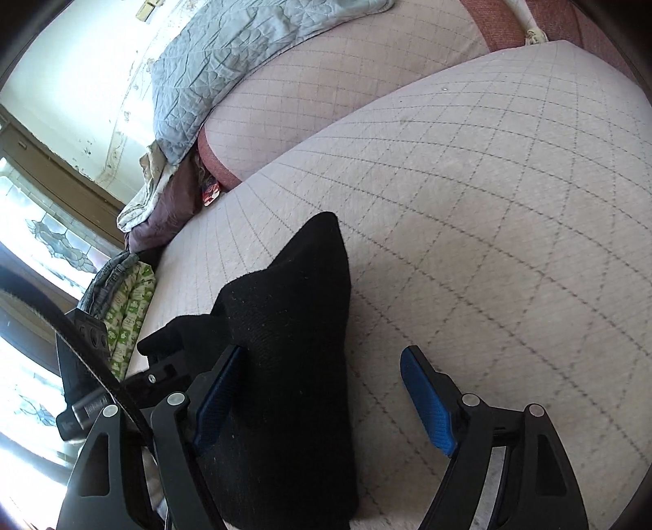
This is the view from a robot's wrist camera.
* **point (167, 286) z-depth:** 519 millimeters.
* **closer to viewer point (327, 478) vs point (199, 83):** Point (327, 478).
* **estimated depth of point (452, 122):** 170 millimeters.
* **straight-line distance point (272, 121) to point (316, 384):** 495 millimeters.
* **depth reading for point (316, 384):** 101 millimeters.
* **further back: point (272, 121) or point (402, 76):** Point (272, 121).
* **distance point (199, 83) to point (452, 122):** 507 millimeters.
